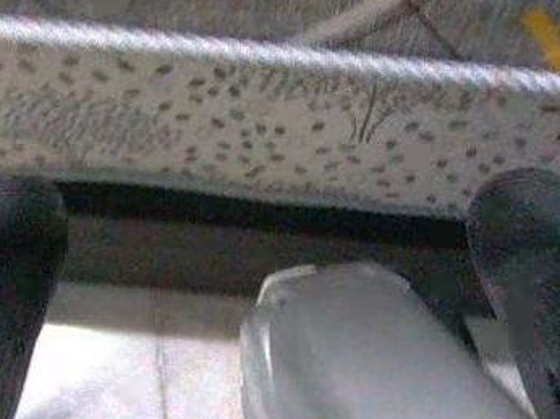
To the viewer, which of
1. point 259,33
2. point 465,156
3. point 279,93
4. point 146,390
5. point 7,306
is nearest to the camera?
point 7,306

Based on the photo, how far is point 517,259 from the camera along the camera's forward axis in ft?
0.300

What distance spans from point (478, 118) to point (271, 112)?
0.082m

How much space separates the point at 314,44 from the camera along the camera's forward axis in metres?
0.228

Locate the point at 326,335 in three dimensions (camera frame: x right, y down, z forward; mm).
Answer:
(15, 41, 221)

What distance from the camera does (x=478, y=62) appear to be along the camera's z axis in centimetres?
23.3

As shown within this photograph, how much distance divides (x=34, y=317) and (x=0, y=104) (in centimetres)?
21.9

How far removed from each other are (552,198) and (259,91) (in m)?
0.178

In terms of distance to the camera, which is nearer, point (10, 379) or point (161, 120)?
point (10, 379)

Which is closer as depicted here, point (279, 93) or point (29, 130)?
point (279, 93)

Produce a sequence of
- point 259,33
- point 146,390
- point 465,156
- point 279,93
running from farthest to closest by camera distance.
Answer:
point 146,390, point 465,156, point 279,93, point 259,33

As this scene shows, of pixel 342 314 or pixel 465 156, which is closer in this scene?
pixel 342 314

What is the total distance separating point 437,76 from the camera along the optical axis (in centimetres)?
23.7

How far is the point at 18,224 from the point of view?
0.251 ft

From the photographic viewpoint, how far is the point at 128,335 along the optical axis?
54.8 cm

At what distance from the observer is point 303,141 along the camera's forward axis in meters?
0.294

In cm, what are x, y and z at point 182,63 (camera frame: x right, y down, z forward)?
(-3.6, -5.4, 24.0)

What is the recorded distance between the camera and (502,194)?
0.096m

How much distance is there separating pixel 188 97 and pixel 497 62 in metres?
0.117

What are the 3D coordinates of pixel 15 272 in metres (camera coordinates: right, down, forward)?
(-0.031, 0.007, 0.075)

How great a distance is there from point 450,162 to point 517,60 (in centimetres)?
7.7

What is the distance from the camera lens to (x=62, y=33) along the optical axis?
0.749 feet

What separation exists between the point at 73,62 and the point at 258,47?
7.2 cm
